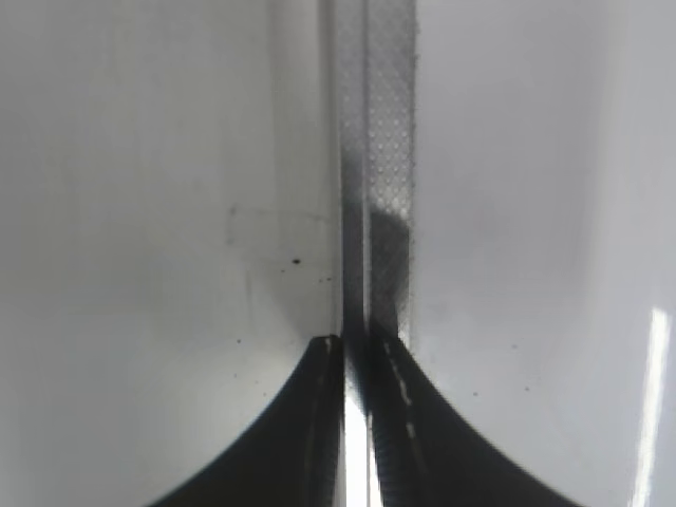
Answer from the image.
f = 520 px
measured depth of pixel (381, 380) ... 99 millimeters
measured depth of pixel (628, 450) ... 131 millimeters
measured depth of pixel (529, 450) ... 129 millimeters
